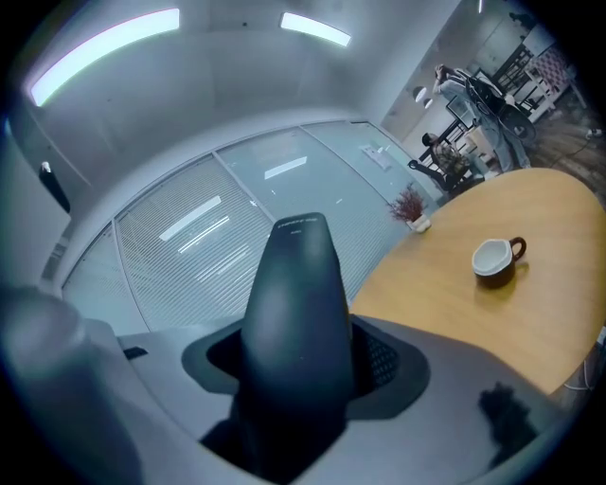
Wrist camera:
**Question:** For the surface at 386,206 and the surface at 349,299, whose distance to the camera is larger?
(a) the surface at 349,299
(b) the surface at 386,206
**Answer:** (b)

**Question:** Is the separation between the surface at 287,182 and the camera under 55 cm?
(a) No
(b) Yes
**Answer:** (a)

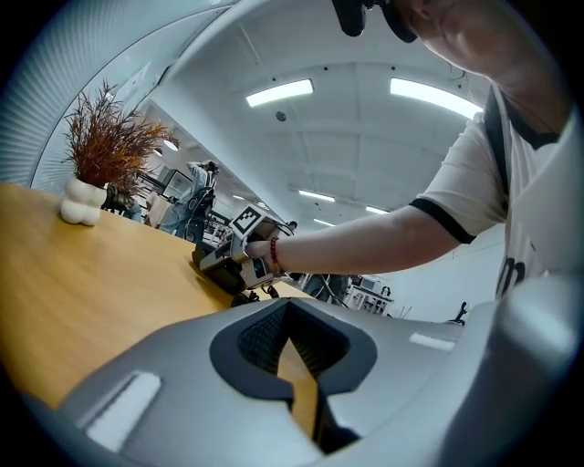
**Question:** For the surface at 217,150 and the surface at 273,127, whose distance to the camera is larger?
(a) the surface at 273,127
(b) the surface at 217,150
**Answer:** (a)

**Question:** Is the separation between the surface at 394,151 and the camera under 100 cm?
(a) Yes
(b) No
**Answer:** (b)

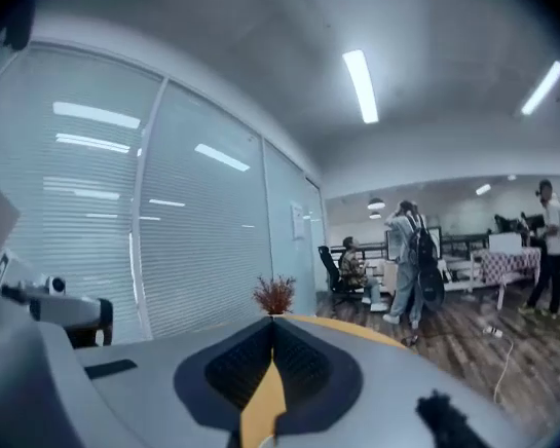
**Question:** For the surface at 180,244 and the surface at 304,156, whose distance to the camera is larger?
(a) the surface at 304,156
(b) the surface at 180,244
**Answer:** (a)

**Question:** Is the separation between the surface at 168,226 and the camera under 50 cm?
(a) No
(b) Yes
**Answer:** (a)

